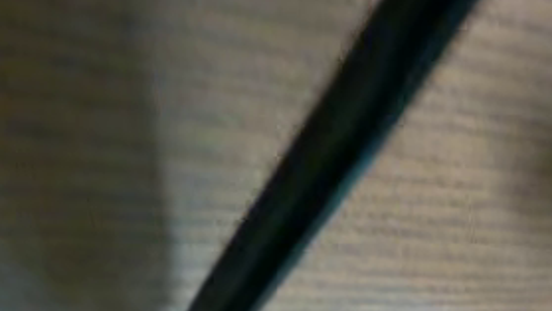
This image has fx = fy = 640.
(1) Estimate how far from the lens the surface at [95, 2] is.
Solution: Roughly 3.2 inches.
(2) Estimate how far from the lens the surface at [432, 24] is.
Solution: Roughly 4.3 inches.
(3) Estimate how far from the lens the surface at [127, 252] is.
Solution: Roughly 3.8 inches.
(4) Estimate how far from the lens the surface at [394, 276] is.
Solution: Roughly 5.0 inches.
(5) Estimate how far from the lens the surface at [525, 181] is.
Solution: Roughly 5.3 inches.
(6) Estimate how far from the lens the surface at [469, 66] is.
Solution: Roughly 4.6 inches.
